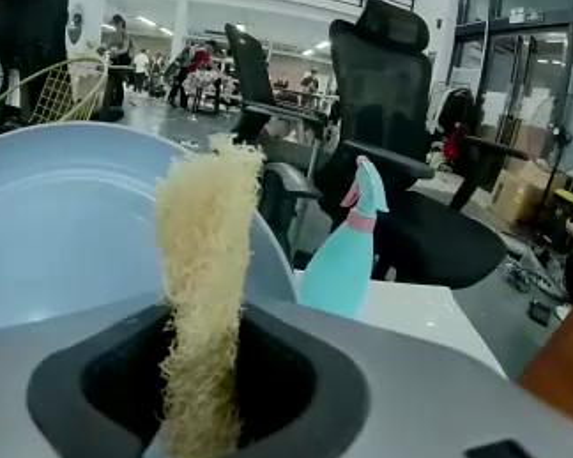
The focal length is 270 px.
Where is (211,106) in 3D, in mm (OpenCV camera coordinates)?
(-1375, -2315, 4568)

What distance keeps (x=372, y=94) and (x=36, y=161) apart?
3.141 feet

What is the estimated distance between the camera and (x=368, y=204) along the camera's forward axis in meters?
0.293

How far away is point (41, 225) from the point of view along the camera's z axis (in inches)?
4.82

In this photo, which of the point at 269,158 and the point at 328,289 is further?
the point at 269,158

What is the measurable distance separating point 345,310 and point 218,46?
20.592 feet

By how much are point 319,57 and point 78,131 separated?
634.3cm

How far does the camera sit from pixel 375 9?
0.753 meters

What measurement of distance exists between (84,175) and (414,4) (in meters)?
7.138

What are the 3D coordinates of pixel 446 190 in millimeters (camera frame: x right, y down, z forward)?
(2039, -398, 3315)

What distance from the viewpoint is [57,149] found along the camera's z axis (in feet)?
0.404

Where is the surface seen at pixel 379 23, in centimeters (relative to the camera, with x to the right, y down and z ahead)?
(37.7, -68.9, 78.1)

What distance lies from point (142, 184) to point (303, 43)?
21.091 ft

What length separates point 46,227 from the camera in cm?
12.4

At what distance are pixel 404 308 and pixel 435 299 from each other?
81 mm

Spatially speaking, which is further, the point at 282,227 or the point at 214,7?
the point at 214,7

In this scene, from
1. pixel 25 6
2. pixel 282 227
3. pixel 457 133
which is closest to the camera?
pixel 282 227

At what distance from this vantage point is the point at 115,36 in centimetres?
307.4

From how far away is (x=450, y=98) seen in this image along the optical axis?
4029 millimetres

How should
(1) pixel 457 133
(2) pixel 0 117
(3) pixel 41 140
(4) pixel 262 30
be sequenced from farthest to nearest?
1. (4) pixel 262 30
2. (1) pixel 457 133
3. (2) pixel 0 117
4. (3) pixel 41 140

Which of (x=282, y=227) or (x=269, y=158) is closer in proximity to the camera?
(x=282, y=227)

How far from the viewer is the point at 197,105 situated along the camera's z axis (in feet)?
14.037

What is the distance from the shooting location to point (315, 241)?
145.1 cm
